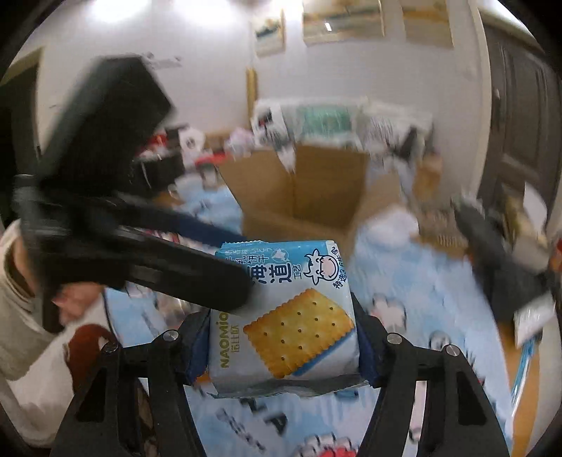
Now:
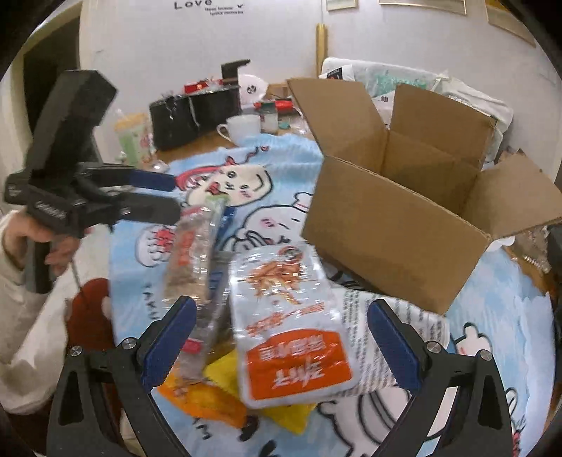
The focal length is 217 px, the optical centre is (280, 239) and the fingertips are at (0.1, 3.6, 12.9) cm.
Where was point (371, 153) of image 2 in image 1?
[281, 198]
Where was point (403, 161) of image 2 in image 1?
[308, 196]
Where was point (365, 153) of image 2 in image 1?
[276, 200]
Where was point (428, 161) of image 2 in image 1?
[325, 193]
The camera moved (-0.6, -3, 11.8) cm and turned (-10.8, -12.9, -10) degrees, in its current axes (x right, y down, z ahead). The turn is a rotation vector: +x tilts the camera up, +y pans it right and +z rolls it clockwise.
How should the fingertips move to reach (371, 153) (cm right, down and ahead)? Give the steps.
In image 1: (281, 198)
Lens distortion: too large to triangulate
Depth by eye: about 22.4 cm
Right of the camera: about 10.7 cm
Down from the camera: about -10.2 cm
From the fingertips = (right, down, depth) - fingertips = (10.7, -10.2, 22.4) - (0.1, 3.6, 12.9) = (10.6, -13.8, 9.5) cm
Would closing now pinch that exact spot? no
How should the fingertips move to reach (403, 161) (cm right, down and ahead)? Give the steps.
In image 1: (308, 196)
Lens distortion: too large to triangulate
Depth by eye: about 23.8 cm
Right of the camera: about 16.1 cm
Down from the camera: about -10.3 cm
From the fingertips = (right, down, depth) - fingertips = (16.1, -10.3, 23.8) - (0.1, 3.6, 12.9) = (16.0, -13.9, 10.9) cm
Would closing now pinch that exact spot? no
